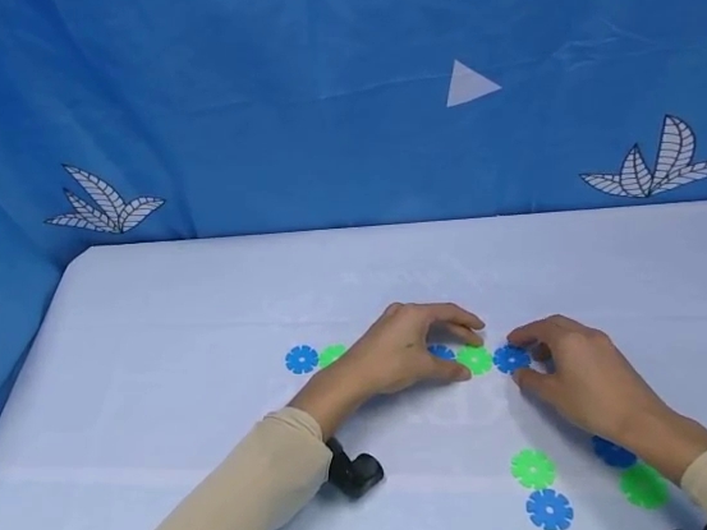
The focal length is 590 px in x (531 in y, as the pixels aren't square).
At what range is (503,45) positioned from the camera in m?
0.500

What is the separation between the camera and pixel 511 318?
0.594 m

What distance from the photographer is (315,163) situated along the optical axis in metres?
0.597

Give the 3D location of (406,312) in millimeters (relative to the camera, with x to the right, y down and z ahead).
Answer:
(45, 45, 518)

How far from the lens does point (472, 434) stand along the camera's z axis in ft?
1.720

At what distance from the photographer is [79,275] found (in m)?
0.683

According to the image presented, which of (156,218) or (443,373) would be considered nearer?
(443,373)

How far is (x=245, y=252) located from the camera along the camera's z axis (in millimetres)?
691

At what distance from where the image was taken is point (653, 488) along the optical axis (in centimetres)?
48.5

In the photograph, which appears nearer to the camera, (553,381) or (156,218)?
(553,381)

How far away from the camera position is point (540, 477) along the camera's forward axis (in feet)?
1.633

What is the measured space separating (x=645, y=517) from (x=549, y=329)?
162 millimetres

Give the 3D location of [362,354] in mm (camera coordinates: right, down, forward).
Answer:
(7, 81, 494)

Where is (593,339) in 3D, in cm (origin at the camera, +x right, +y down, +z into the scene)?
(18.8, 6.4, 48.7)

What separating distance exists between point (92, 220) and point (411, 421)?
448 mm

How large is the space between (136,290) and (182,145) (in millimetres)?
197

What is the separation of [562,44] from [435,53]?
109mm

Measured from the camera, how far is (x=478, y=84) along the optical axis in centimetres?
52.8

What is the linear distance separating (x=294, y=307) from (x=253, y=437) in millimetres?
212

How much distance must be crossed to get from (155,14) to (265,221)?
306 mm
